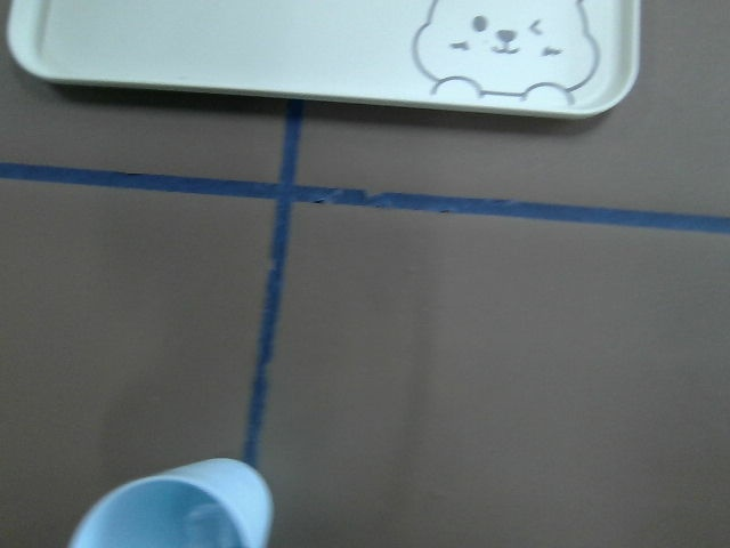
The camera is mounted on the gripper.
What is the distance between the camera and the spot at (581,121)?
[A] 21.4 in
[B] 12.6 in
[B] 12.6 in
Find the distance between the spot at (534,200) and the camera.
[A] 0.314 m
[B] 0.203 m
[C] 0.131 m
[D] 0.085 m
[A] 0.314 m
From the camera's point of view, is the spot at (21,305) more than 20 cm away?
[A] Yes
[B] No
[A] Yes
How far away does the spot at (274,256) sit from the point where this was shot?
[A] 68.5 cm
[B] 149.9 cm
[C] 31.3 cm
[C] 31.3 cm
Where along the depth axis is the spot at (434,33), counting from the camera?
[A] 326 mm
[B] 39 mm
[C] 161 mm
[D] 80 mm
[A] 326 mm
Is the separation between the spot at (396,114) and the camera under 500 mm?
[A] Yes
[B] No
[A] Yes
